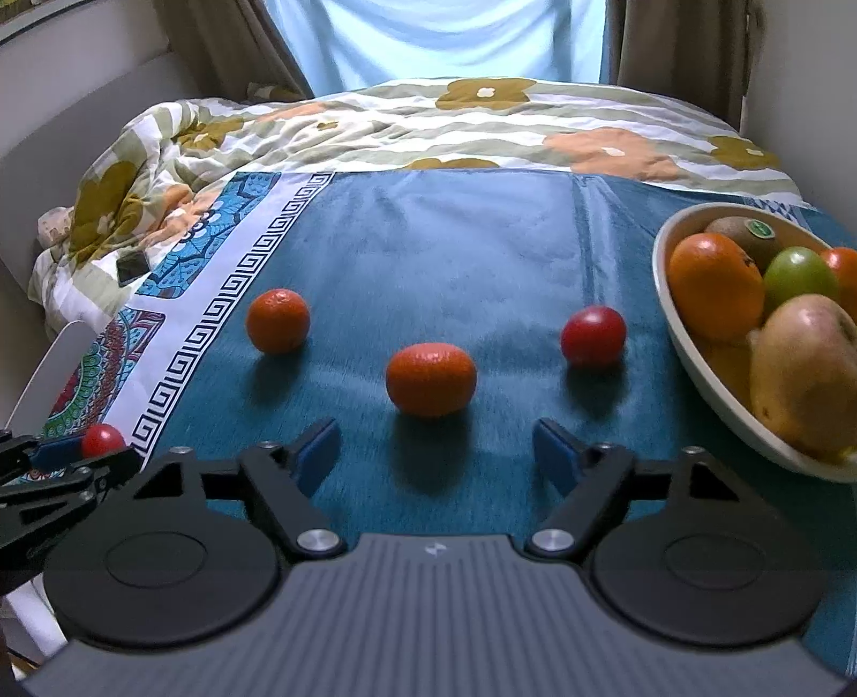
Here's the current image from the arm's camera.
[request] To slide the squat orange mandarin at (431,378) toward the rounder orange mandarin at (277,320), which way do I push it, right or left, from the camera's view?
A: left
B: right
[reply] A
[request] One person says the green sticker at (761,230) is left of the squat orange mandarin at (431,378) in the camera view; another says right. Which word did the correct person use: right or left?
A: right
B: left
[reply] A
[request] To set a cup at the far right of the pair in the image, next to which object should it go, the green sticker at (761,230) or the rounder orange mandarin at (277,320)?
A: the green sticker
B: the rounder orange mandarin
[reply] A
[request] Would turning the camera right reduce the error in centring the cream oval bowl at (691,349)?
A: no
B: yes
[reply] B
